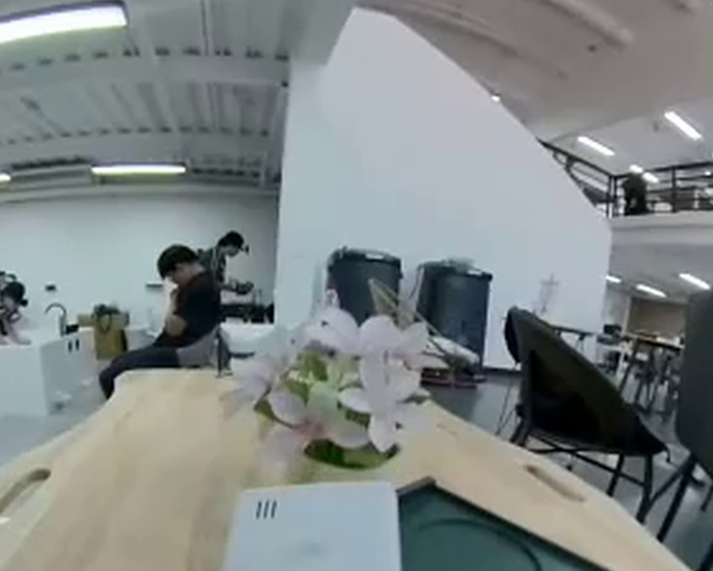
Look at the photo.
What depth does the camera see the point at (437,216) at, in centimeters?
351.5 cm.
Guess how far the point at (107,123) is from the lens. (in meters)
3.832 m.
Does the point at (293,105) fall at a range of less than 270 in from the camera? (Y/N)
Y.
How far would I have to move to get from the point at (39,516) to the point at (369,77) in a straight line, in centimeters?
361.0 cm.
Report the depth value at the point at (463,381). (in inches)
126.8 in.
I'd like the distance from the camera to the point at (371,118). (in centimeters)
324.1 cm.
